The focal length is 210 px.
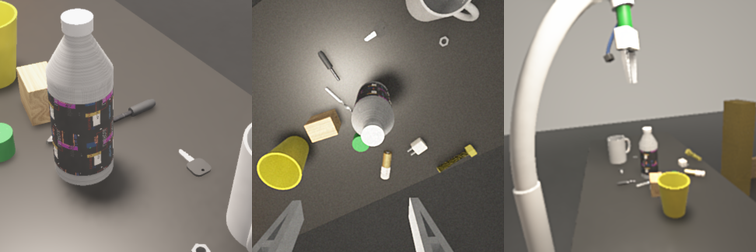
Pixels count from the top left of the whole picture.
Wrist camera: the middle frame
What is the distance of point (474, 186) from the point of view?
154.8cm

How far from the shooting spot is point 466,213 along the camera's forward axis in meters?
1.650

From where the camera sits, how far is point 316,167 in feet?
1.730

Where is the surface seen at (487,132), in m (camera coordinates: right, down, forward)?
(0.253, 0.015, 0.495)

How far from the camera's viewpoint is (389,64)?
0.429 metres

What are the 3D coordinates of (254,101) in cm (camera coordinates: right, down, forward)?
(-27.4, -5.5, 45.4)

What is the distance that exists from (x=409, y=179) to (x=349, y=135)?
195 millimetres

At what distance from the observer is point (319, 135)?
0.431 metres

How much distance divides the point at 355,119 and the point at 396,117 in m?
0.174

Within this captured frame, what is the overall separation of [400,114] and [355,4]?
236 millimetres

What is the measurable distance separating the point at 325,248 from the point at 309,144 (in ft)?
5.423

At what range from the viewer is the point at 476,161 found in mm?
1463

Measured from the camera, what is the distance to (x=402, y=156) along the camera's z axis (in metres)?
0.518

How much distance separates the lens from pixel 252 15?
1.270 feet
